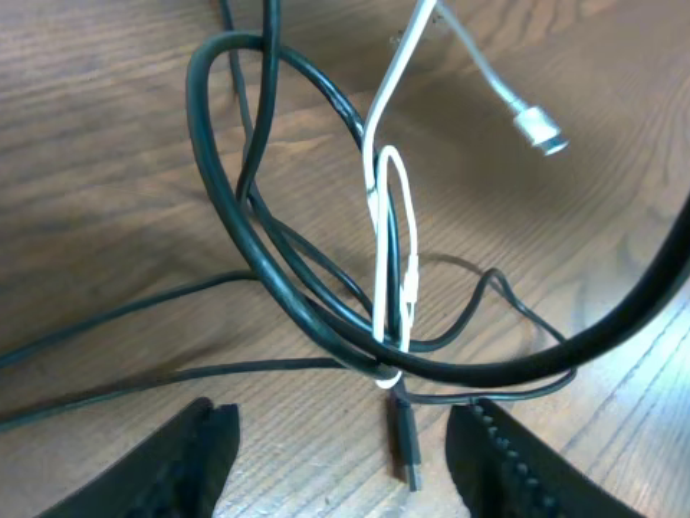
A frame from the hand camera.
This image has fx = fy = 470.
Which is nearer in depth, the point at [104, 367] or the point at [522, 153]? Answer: point at [104, 367]
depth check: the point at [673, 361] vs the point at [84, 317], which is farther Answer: point at [673, 361]
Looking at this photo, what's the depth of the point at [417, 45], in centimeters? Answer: 35.9
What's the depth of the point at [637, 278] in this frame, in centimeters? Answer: 36.7
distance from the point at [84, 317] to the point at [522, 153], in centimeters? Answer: 31.9
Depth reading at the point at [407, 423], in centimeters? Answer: 24.2
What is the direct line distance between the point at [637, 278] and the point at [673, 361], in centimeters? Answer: 6.7
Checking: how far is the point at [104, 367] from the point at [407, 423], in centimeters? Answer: 14.8
